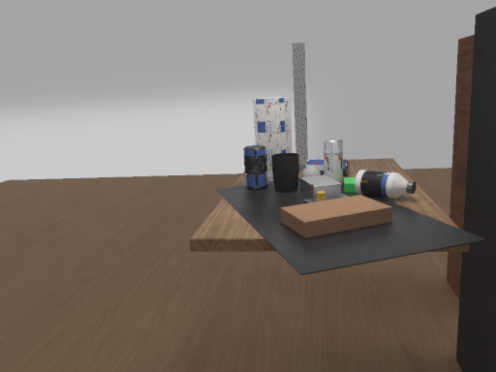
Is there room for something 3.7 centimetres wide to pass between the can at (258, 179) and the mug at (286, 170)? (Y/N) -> N.
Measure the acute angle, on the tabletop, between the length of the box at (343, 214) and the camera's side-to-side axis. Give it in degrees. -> About 19°.
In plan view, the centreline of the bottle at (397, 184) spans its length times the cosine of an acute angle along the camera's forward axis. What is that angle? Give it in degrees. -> About 49°.
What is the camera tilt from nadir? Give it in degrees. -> About 77°.
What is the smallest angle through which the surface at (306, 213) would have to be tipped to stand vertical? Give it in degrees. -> About 90°.
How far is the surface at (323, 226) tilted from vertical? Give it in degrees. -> About 0°.
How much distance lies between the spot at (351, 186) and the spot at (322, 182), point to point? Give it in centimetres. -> About 9.5 centimetres.
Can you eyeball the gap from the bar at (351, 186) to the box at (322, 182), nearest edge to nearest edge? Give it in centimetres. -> About 3.4 centimetres.
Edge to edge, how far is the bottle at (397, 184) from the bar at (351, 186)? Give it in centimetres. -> About 1.7 centimetres.
